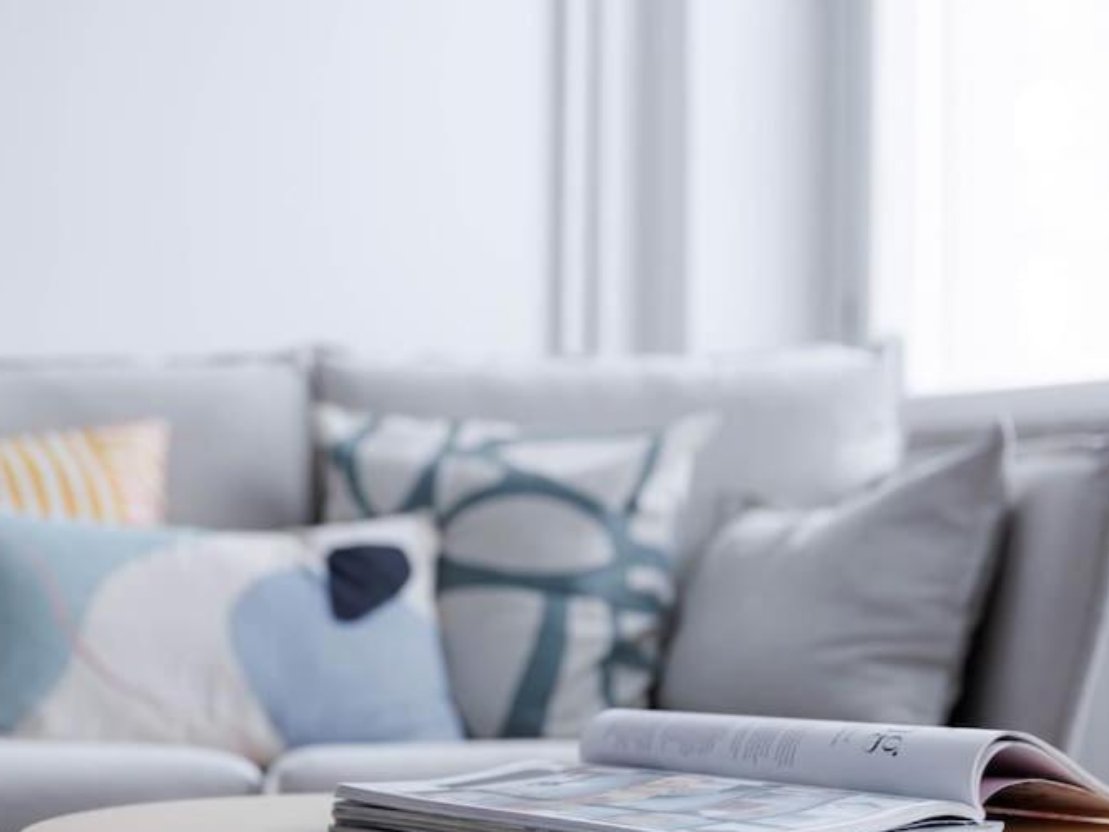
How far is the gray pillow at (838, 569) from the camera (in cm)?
166.7
